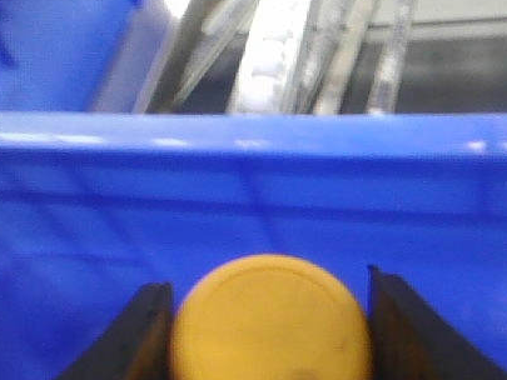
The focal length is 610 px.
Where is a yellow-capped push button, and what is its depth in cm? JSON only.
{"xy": [272, 349], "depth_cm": 10.9}
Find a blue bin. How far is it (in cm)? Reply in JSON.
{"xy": [14, 228], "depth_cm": 26.1}
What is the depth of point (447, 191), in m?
0.181
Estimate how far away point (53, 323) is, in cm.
30.7
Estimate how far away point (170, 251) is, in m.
0.250
